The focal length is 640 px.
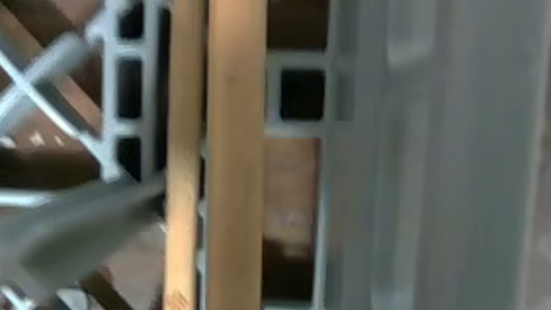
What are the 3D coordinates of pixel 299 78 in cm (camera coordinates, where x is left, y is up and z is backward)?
(-0.5, 1.8, -15.5)

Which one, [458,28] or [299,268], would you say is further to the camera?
[299,268]

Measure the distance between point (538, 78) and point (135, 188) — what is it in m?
0.087

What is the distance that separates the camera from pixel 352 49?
0.133 meters

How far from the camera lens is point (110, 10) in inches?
5.76

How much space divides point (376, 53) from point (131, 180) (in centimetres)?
6.2

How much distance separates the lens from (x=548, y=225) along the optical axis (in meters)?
0.163

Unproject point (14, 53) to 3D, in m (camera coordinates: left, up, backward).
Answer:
(0.060, 0.023, -0.144)

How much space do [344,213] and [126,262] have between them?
62 millimetres

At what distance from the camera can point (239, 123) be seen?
8.2 centimetres

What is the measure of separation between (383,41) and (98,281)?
100 millimetres

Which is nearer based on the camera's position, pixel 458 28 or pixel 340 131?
pixel 458 28

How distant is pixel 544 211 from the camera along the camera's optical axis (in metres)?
0.163

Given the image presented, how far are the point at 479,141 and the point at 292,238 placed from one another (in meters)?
0.096

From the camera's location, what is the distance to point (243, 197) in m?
0.083

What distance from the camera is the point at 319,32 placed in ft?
0.524

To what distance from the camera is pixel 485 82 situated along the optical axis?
6.8cm

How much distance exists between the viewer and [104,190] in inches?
4.86

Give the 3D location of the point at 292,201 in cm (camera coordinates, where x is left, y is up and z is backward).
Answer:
(-0.4, -1.2, -15.9)

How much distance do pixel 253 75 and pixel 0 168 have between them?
0.105 meters
